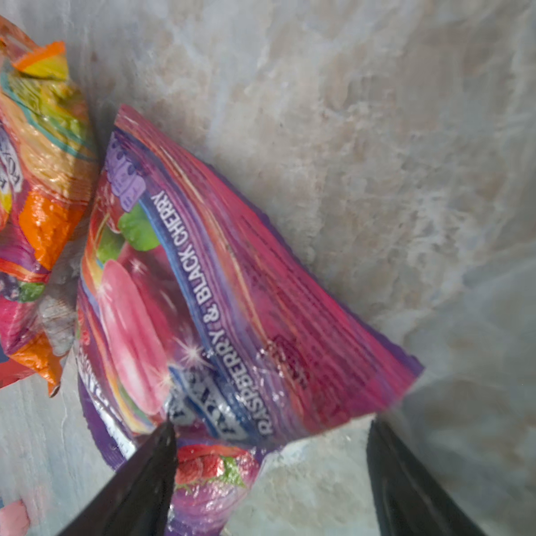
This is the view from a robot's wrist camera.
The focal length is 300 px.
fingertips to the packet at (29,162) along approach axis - 5 centimeters
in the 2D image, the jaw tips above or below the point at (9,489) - above
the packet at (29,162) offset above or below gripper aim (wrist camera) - up by 7 centimeters
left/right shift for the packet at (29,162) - left by 9 centimeters
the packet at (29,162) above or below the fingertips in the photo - above
